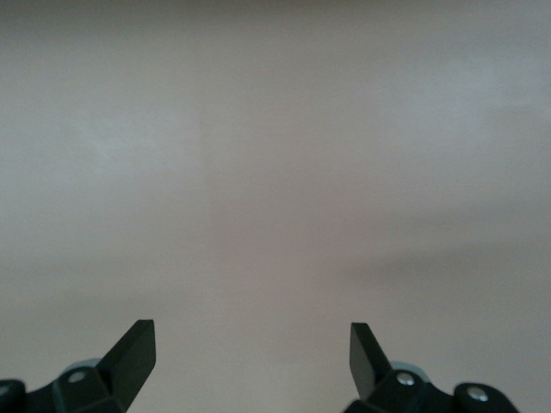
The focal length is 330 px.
(1) Report the point-to-point distance between the surface at (188, 125) and the surface at (433, 50).
Solution: 41.0 centimetres
(2) nearer the camera? the surface at (148, 33) or the surface at (472, 373)
Solution: the surface at (148, 33)
(3) How far off is the surface at (354, 342) from the surface at (25, 218)?
Solution: 62.8 centimetres
